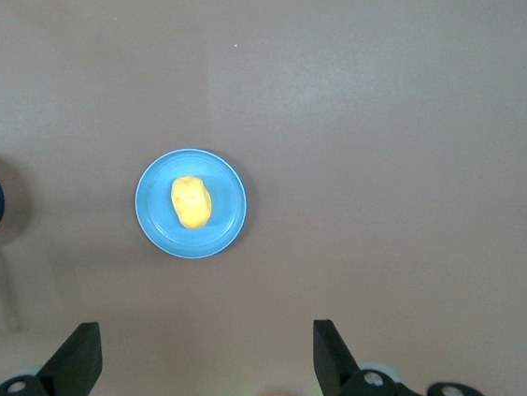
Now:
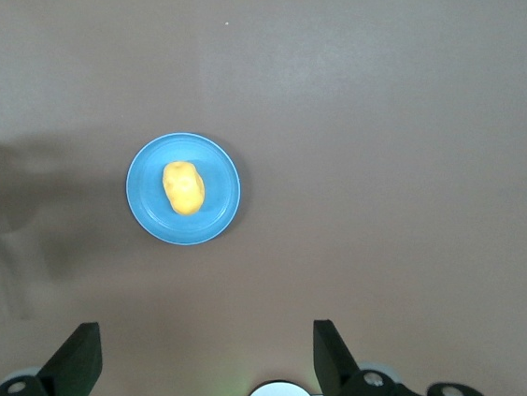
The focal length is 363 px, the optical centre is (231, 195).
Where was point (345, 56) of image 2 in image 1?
[348, 78]
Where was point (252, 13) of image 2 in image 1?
[260, 36]
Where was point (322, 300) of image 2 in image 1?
[326, 316]
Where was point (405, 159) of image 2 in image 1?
[408, 177]
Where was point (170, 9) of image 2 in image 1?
[182, 32]
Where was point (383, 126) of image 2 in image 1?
[386, 145]
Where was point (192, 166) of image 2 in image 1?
[200, 181]
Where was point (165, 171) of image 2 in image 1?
[174, 186]
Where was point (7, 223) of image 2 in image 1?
[16, 234]
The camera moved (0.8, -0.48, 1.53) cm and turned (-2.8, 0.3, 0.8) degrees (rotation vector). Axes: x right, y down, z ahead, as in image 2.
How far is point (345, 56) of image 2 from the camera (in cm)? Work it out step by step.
Same point in image 1: (348, 78)
Lens distortion: small
Corrected for the turn = (348, 78) rotated by (2.8, -0.3, -0.8) degrees = (346, 57)
Shift in x = 346 − 345 = 1 px, too small to triangulate
Depth by eye ≈ 57.9 cm
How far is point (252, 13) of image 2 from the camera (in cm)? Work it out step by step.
Same point in image 1: (260, 36)
Lens distortion: small
Corrected for the turn = (260, 36) rotated by (2.8, -0.3, -0.8) degrees = (256, 14)
Shift in x = 256 − 252 = 4 px, too small to triangulate
Depth by eye ≈ 57.1 cm
